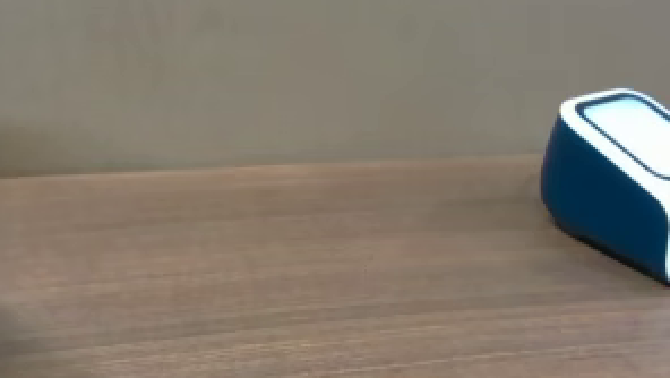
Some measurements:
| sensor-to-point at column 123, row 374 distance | 37.9 cm |
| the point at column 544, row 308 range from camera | 46.1 cm |
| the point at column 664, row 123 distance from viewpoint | 53.5 cm |
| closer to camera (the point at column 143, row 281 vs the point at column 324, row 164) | the point at column 143, row 281 |
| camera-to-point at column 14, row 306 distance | 42.9 cm |
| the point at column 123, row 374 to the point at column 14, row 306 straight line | 10.1 cm |
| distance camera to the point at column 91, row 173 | 60.6 cm |
